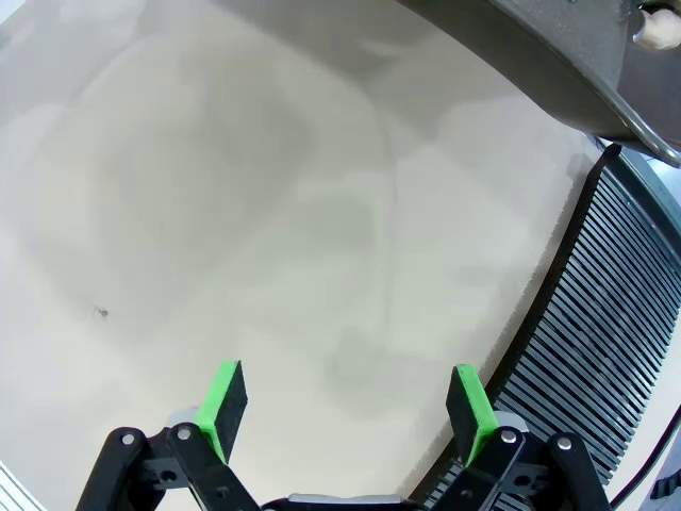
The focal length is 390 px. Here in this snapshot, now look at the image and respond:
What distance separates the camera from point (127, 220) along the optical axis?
9.97 inches

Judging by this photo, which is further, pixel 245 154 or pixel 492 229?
pixel 492 229

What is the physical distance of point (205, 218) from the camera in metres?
0.263

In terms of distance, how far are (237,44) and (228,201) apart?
0.493 feet

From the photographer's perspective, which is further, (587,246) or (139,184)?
(587,246)

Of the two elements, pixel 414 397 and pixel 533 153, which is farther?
pixel 533 153

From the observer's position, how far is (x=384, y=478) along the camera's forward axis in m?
0.253

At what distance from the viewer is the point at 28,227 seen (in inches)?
9.37

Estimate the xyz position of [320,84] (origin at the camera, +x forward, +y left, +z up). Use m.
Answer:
(0.294, 0.016, 0.151)

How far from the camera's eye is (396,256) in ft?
0.919

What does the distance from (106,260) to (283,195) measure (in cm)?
14.2

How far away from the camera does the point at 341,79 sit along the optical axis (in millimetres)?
298

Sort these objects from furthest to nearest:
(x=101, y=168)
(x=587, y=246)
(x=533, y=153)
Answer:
(x=533, y=153) → (x=587, y=246) → (x=101, y=168)

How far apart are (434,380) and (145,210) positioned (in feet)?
0.821

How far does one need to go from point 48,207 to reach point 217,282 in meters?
0.163

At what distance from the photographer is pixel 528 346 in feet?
0.853

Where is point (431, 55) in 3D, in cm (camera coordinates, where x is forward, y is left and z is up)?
(31.8, -8.7, 19.9)

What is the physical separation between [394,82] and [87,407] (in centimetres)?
36.3

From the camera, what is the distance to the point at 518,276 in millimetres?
294

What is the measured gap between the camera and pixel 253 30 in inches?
11.57

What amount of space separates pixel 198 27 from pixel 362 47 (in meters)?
0.153

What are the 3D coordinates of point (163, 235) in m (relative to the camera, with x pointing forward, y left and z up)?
(0.256, 0.128, 0.021)

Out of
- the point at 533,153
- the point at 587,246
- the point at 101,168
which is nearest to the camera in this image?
the point at 101,168
